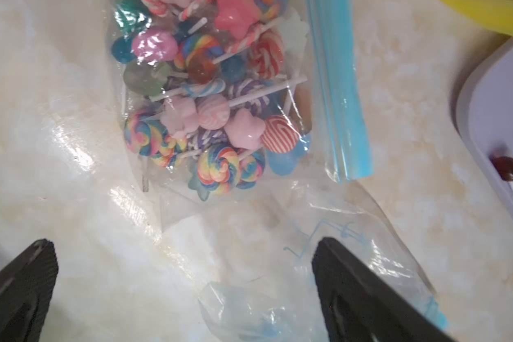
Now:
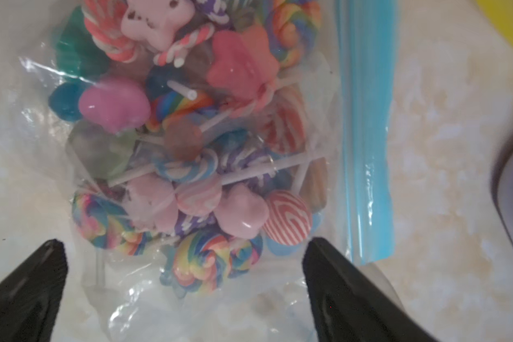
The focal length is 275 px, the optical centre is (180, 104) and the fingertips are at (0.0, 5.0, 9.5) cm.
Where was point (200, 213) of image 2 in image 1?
[215, 124]
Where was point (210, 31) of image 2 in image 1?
out of view
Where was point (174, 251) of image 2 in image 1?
[197, 159]
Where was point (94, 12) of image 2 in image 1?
out of view
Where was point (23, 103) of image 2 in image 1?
[93, 55]
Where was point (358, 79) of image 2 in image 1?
[325, 27]
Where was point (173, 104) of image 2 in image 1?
[193, 45]
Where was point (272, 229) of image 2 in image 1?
[269, 138]
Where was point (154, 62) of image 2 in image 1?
[179, 19]
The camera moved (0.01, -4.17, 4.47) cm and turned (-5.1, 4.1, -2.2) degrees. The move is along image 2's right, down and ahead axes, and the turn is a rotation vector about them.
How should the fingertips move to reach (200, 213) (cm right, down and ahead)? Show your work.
Match in image 1: (215, 124)
Lens distortion: small
Without the rotation = (215, 124) rotated by (5.1, -4.1, 2.2) degrees = (195, 100)
Disparity in y = 100 - 213 = -113 px
Pixels from centre = 100 - 104 = -4 px
Depth = (focal length * move down - pixels from centre * move ahead) / disparity = (275 * (-4.17) - (-4) * 4.47) / (-113) = (-1146.75 - (-17.88)) / (-113) = -1128.87 / (-113) = 10.0 cm
Right of the camera: about 0.7 cm
Down from the camera: about 3.7 cm
Offset = (right, down, depth) - fingertips = (0.7, 3.7, 10.0) - (0.0, 5.0, 9.5) = (0.7, -1.3, 0.5) cm
Is that point where the fingertips would close? maybe
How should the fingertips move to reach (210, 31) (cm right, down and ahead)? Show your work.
Match in image 1: out of view, so can't triangulate
Depth by eye: about 8.4 cm
Right of the camera = (x - centre x) * depth / focal length = (210 - 180) * 8.4 / 275 = 0.9 cm
Down from the camera = (y - centre y) * depth / focal length = (31 - 104) * 8.4 / 275 = -2.2 cm
Offset = (right, down, depth) - fingertips = (0.9, -2.2, 8.4) - (0.0, 5.0, 9.5) = (0.9, -7.2, -1.1) cm
Is that point where the fingertips would close? no
